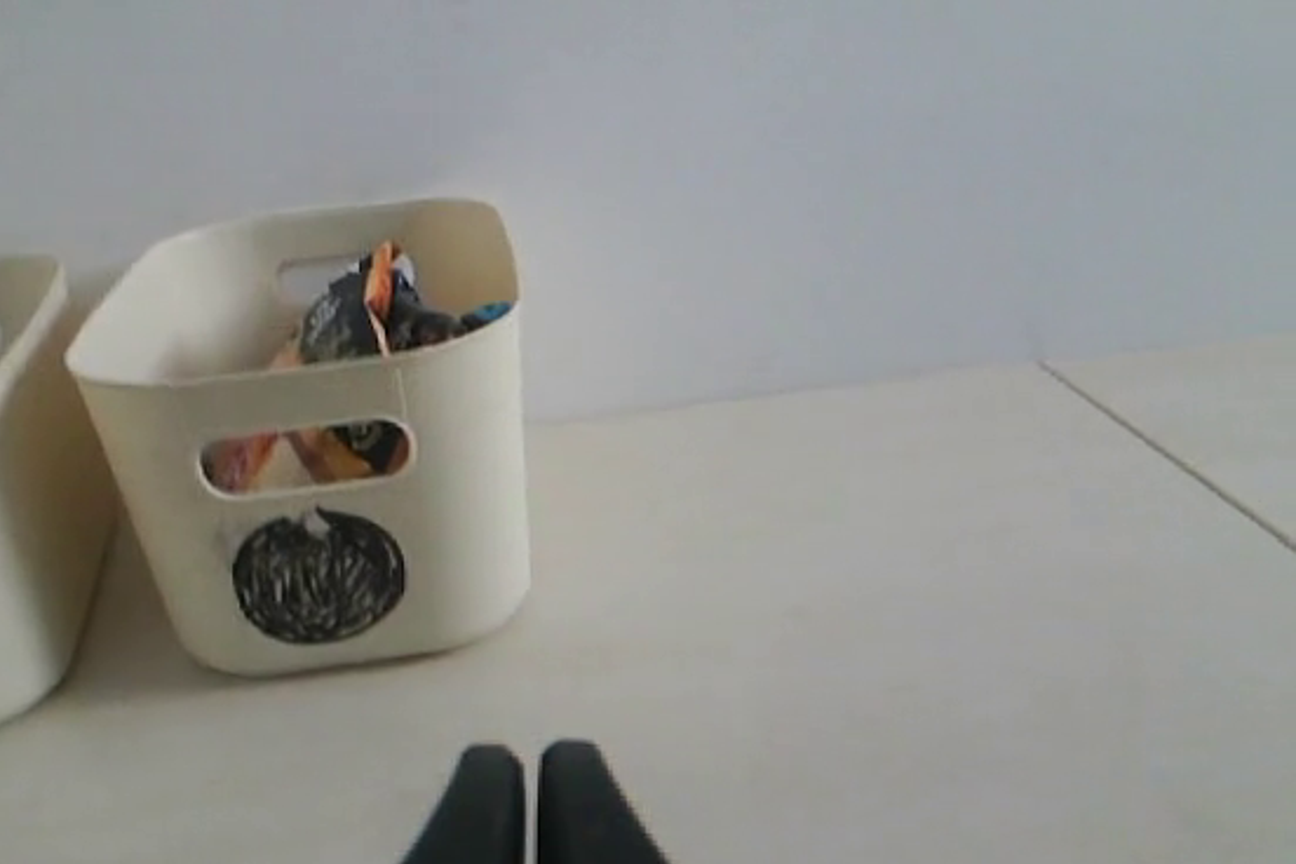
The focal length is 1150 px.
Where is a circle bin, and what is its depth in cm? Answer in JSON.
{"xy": [172, 353], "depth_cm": 58.1}
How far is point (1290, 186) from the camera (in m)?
0.641
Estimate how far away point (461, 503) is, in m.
0.452
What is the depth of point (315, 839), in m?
0.399
